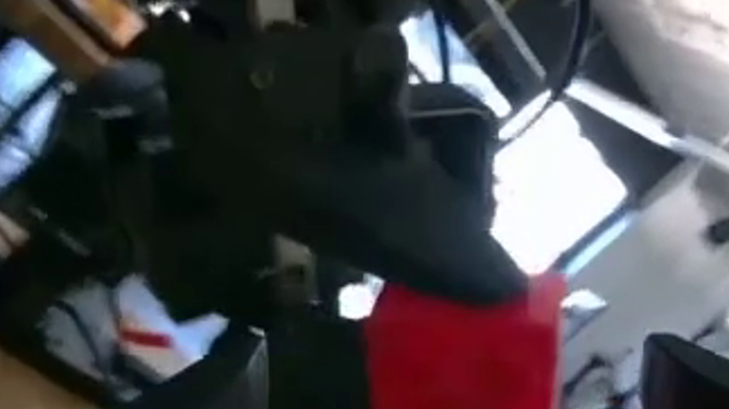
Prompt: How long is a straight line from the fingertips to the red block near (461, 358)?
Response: The red block near (461, 358) is 17 millimeters away.

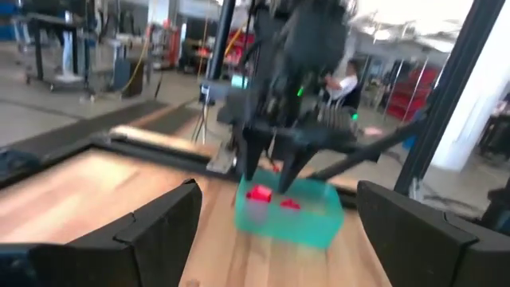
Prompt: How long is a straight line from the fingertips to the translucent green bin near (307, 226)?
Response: The translucent green bin near (307, 226) is 346 millimeters away.

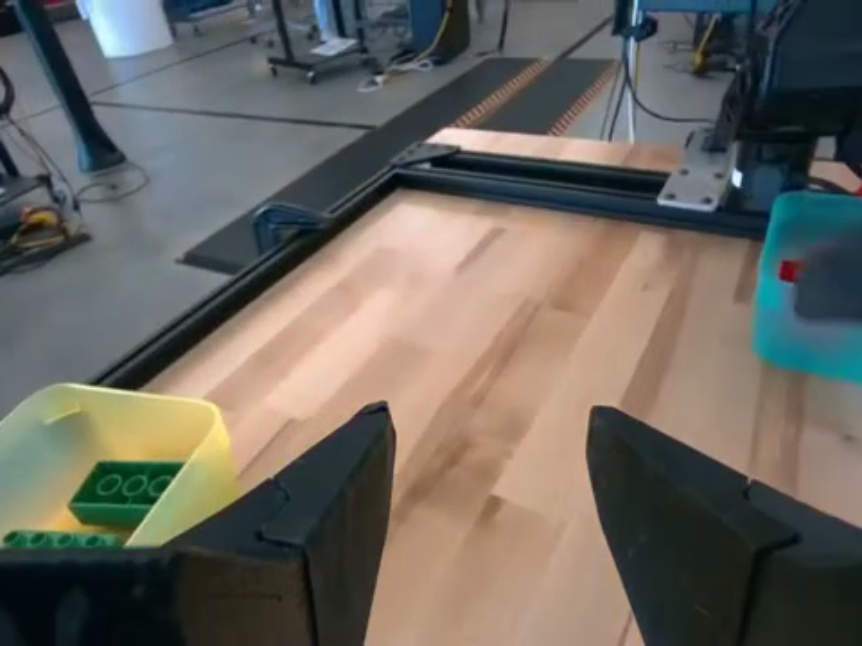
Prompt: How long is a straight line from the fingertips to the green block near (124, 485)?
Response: The green block near (124, 485) is 288 millimeters away.

